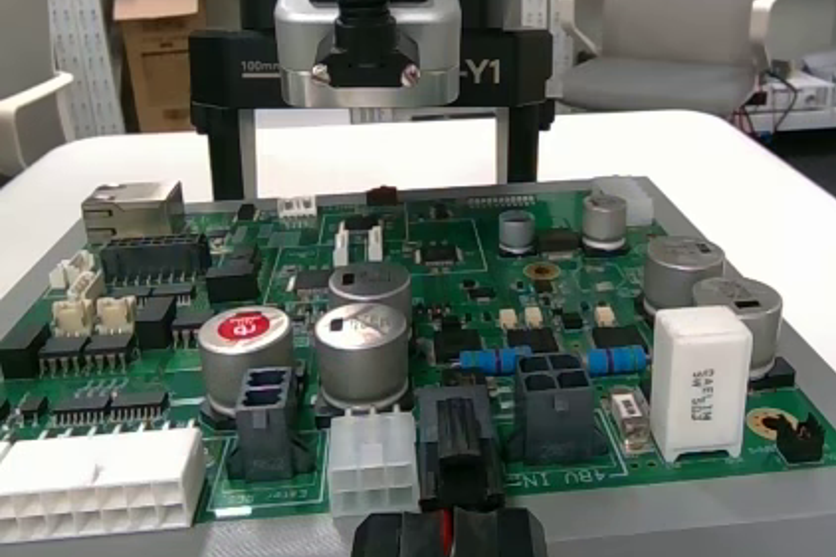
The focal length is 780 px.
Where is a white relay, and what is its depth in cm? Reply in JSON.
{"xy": [702, 355], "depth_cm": 13.0}
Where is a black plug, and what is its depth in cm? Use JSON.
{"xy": [460, 439], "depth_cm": 12.2}
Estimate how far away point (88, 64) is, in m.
2.288
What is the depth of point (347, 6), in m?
0.156
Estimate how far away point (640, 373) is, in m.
0.159
